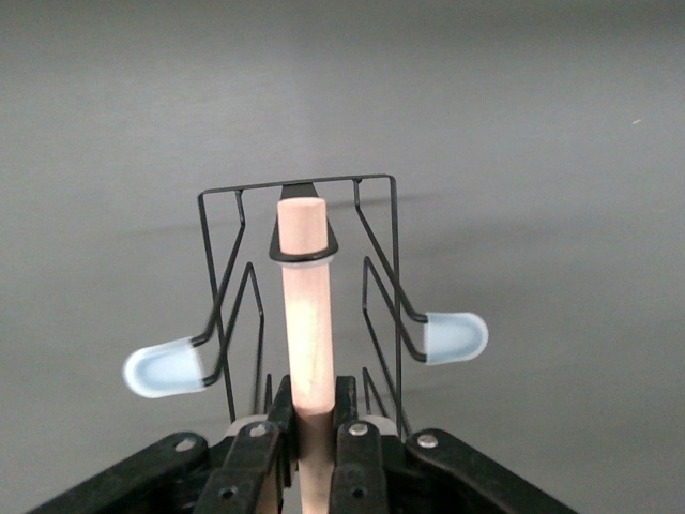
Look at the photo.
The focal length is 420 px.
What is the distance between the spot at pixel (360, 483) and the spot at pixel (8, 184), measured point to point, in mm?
515 millimetres
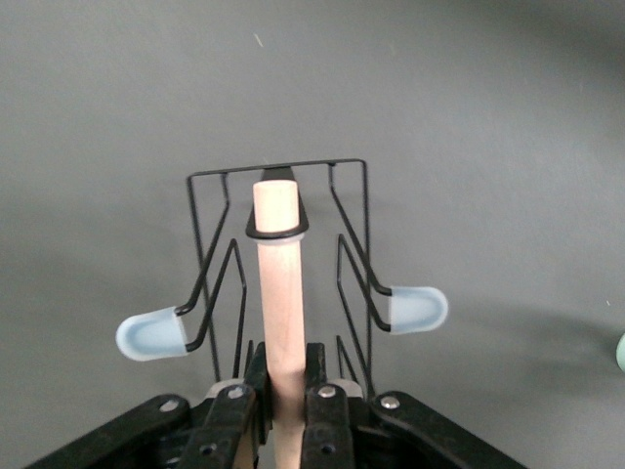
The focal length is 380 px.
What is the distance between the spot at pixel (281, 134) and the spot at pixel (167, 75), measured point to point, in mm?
118 millimetres
